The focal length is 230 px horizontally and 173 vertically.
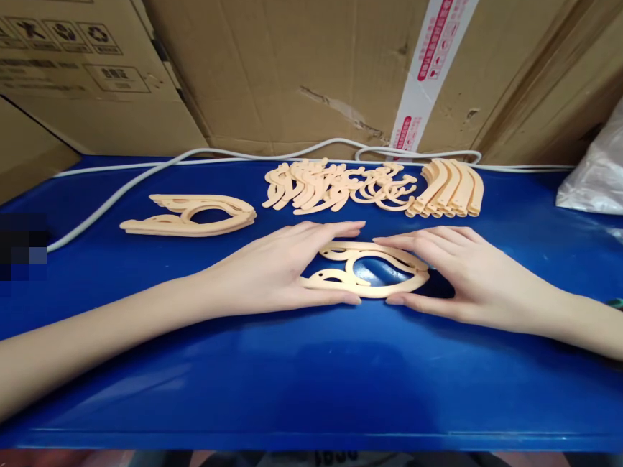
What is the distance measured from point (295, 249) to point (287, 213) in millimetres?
119

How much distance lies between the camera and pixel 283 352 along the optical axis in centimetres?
18.1

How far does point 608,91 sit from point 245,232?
47.6 cm

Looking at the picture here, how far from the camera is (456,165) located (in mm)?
305

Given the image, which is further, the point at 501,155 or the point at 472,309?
the point at 501,155

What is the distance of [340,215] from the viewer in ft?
0.930

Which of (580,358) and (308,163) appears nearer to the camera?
(580,358)

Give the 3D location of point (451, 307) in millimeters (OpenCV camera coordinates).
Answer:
(106, 74, 163)

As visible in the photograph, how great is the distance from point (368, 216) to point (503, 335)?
19.6 centimetres

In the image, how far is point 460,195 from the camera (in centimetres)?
26.2

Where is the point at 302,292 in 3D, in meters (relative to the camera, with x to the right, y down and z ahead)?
(-0.006, 0.061, 0.186)

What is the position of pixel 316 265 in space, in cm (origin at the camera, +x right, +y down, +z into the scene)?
(0.6, 4.1, 22.9)

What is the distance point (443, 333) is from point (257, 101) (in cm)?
40.4

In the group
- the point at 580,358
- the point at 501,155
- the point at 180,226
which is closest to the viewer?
the point at 580,358

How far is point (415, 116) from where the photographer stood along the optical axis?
0.302m

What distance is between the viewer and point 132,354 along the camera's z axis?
0.190m

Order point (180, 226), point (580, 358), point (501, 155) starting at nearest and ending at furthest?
point (580, 358)
point (180, 226)
point (501, 155)

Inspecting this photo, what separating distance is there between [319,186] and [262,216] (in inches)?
3.53

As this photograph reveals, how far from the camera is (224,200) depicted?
0.290 metres

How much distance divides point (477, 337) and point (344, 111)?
0.368 metres

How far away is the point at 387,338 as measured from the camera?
0.179 metres

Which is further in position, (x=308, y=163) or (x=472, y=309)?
(x=308, y=163)

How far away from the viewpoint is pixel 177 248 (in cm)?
26.7
